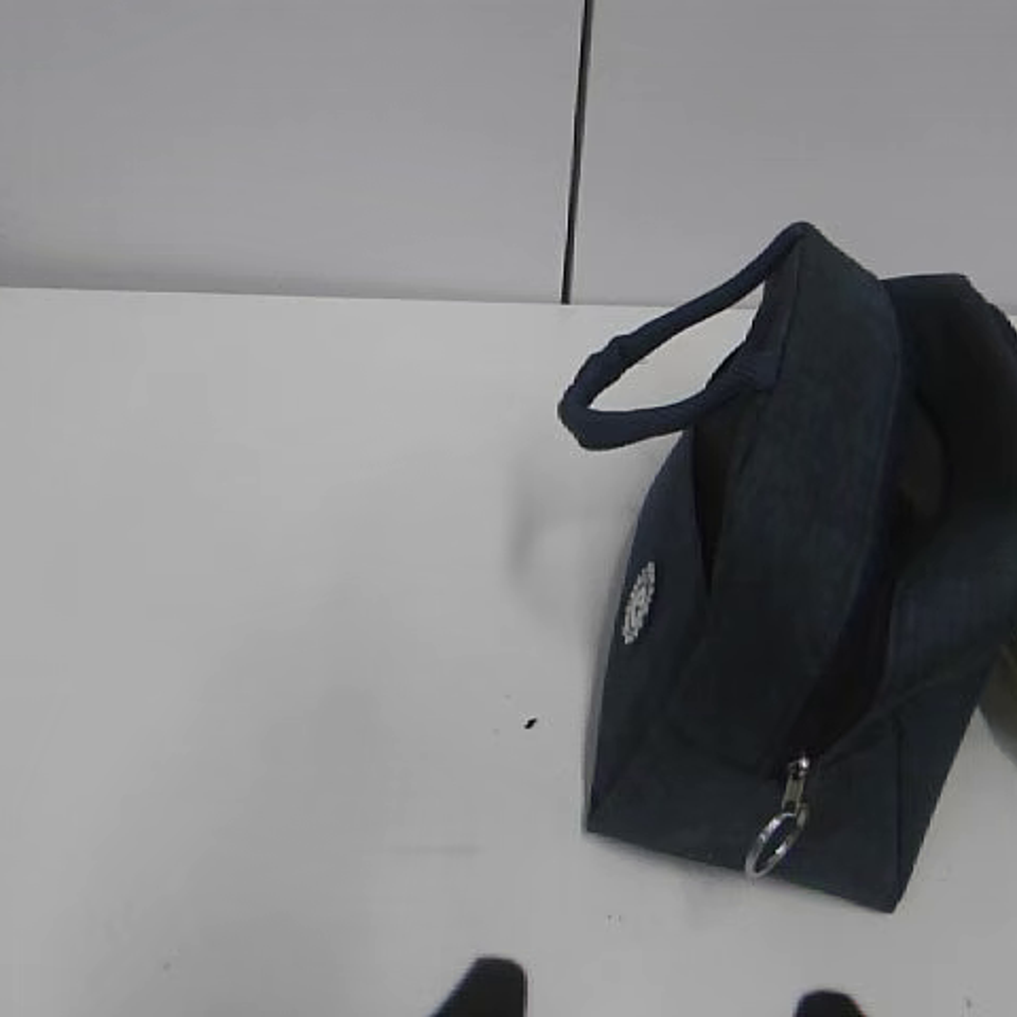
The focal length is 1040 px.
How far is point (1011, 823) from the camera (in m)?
0.45
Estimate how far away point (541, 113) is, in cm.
66.7
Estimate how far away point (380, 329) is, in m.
0.70
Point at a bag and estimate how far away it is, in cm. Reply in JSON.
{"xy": [854, 513], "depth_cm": 32.4}
